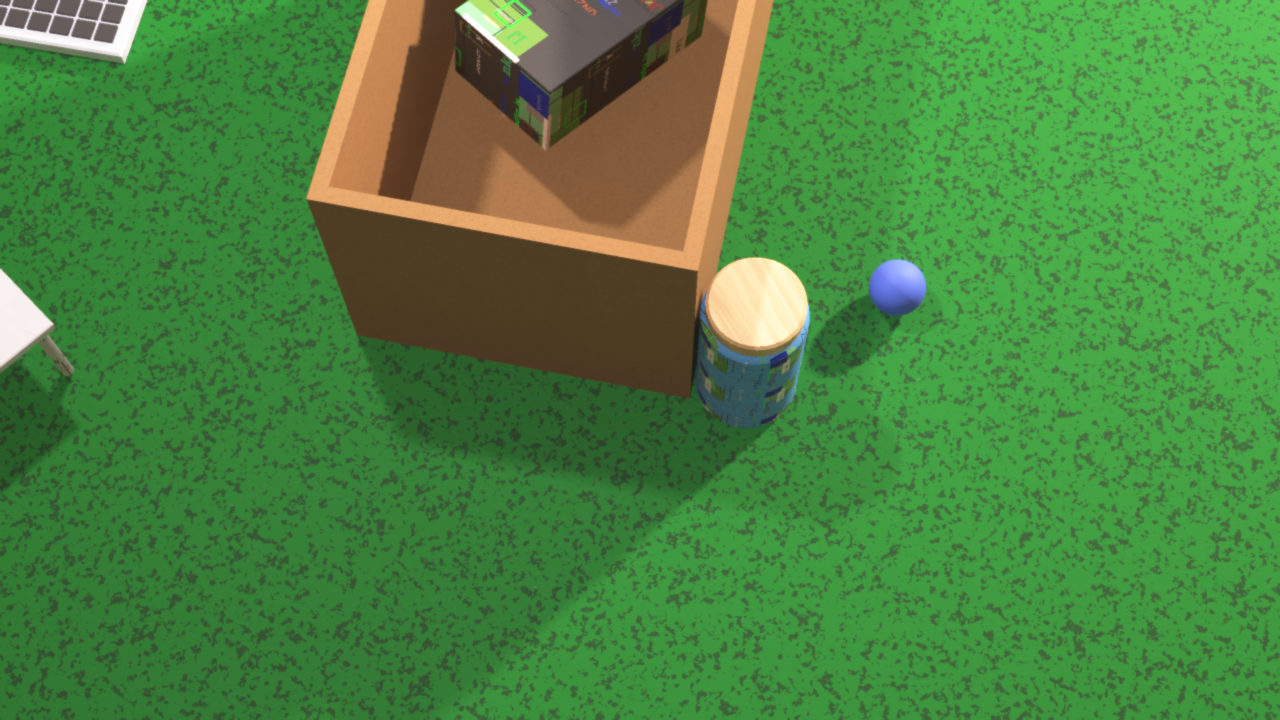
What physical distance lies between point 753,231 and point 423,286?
286 millimetres

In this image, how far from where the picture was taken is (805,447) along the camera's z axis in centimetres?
132.1

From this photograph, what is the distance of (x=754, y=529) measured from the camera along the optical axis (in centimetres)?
129.6

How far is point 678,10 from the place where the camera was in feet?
4.366

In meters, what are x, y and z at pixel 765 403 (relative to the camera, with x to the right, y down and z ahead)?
(0.091, 0.031, 1.280)

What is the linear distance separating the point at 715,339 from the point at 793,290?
0.063 metres

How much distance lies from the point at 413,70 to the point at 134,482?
1.214 feet

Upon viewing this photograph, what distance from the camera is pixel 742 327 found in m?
1.199

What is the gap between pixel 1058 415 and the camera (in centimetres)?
133.1

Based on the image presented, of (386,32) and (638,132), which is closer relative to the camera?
(386,32)

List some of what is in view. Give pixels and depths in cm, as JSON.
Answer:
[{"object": "ball", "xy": [897, 287], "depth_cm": 132.8}]

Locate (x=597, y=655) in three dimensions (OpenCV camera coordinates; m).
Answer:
(-0.030, 0.210, 1.260)

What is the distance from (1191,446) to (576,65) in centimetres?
53.6

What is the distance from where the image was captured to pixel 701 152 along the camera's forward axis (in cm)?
141.6

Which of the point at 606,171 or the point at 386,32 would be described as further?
the point at 606,171

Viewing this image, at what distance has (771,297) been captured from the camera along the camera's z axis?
47.54 inches

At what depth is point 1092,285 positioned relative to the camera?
137.3 centimetres

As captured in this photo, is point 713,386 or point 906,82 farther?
point 906,82
